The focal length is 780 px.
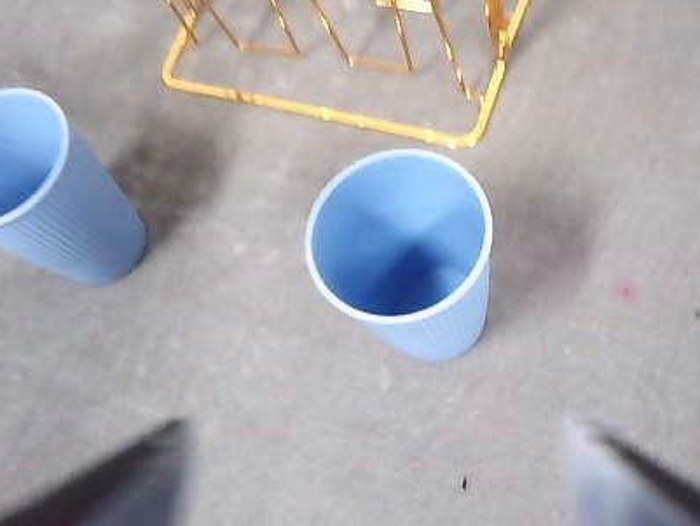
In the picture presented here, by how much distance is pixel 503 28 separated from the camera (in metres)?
0.467

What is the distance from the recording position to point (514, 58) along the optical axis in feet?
1.592

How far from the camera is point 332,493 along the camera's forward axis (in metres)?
0.409

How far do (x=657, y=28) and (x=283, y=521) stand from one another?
1.169 ft

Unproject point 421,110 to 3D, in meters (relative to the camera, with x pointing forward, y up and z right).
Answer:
(0.486, 0.094, 0.044)

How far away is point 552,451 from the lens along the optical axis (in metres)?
0.390

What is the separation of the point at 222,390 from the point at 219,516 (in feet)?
0.224

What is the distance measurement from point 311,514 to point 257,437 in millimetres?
52

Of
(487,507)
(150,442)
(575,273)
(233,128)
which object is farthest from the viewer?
(233,128)

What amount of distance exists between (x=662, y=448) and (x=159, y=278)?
301 mm

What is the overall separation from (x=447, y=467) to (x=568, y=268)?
4.97 inches

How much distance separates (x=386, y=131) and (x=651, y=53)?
164 mm

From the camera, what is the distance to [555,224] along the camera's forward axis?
43.7 cm

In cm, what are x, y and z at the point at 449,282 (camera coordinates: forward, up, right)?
(43.6, -1.1, 5.6)

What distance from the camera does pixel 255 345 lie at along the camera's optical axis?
0.453 m

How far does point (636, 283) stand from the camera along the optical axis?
0.412 meters

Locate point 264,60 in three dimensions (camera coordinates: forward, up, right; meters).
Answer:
(0.534, 0.135, -0.057)

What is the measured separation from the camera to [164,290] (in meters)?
0.482

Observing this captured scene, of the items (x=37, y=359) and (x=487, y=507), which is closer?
(x=487, y=507)

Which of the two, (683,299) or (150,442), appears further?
(683,299)

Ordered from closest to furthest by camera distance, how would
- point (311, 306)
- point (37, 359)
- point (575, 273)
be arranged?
point (575, 273) < point (311, 306) < point (37, 359)

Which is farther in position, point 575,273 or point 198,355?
point 198,355

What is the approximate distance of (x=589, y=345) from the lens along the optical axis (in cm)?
40.6
